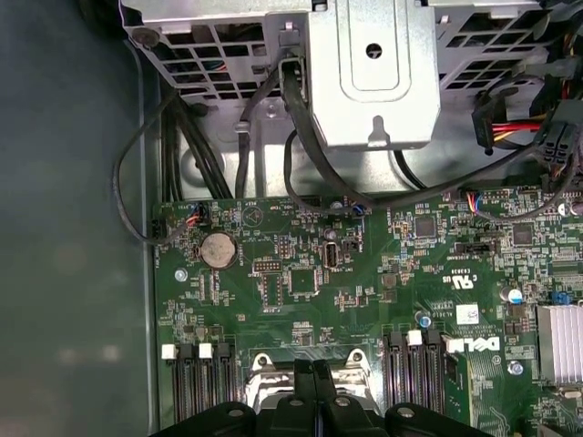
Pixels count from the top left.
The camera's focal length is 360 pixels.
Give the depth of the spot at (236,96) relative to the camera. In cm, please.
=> 21.9 cm
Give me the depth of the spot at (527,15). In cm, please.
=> 14.7 cm
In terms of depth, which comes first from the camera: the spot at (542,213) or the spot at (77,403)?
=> The spot at (77,403)
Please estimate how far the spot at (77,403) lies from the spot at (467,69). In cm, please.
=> 24.4 cm
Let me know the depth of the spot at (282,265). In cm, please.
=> 21.4 cm
